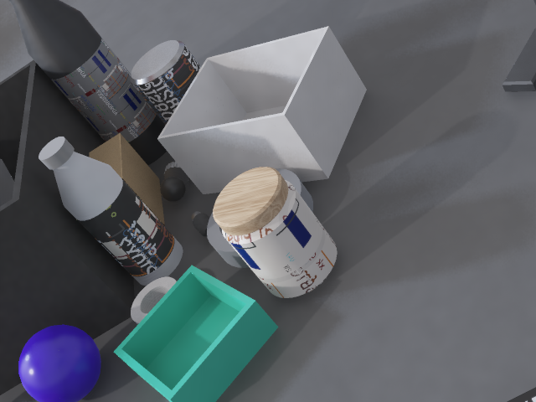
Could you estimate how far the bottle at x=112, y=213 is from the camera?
approx. 770 mm
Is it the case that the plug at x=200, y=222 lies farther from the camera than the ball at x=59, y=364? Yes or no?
yes
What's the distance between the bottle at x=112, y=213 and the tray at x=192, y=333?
approx. 137 mm
